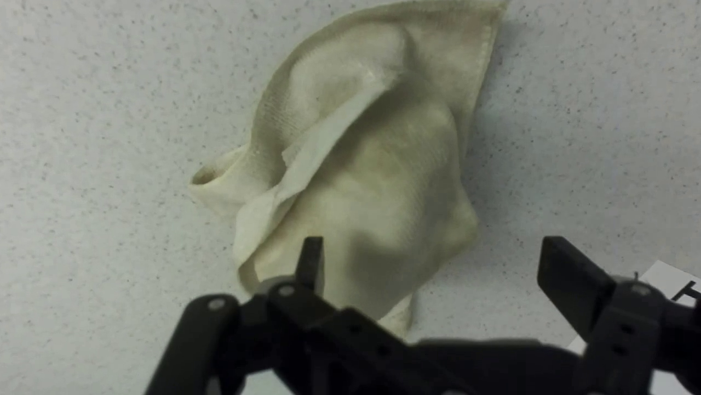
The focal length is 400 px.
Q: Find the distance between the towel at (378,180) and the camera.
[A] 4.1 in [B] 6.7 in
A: [B] 6.7 in
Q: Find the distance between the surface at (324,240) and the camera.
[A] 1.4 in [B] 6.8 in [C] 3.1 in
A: [B] 6.8 in
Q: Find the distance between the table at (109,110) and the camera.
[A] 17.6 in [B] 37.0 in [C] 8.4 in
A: [C] 8.4 in
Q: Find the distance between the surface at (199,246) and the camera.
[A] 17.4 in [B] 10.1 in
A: [B] 10.1 in
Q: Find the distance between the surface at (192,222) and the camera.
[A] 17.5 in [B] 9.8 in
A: [B] 9.8 in
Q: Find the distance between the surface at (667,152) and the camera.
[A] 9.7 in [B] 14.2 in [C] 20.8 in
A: [A] 9.7 in
